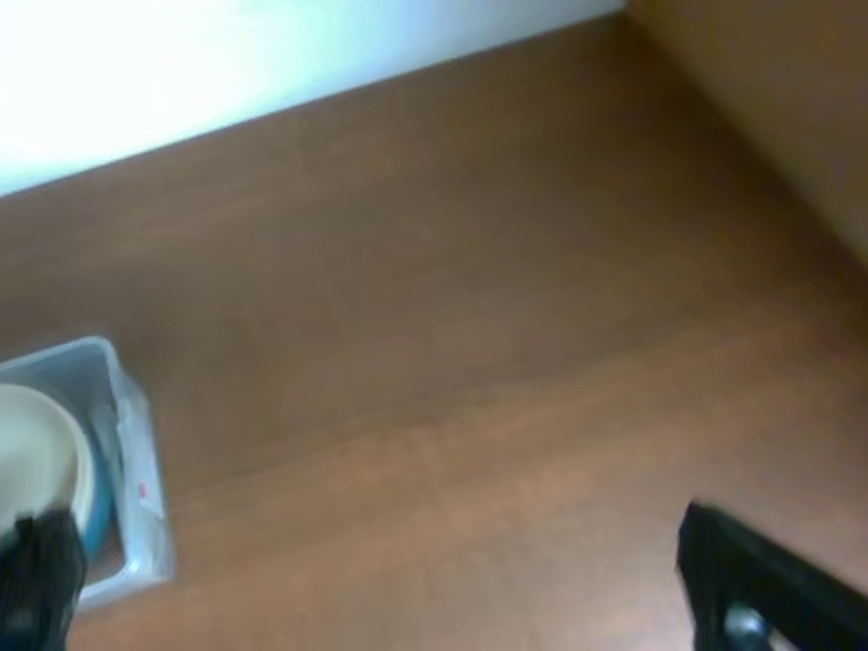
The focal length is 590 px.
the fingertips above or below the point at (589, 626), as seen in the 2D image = above
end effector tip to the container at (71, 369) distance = 17.0 in
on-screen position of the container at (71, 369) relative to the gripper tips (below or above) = above
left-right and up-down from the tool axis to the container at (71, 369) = 9.2 in left / 6.0 in down
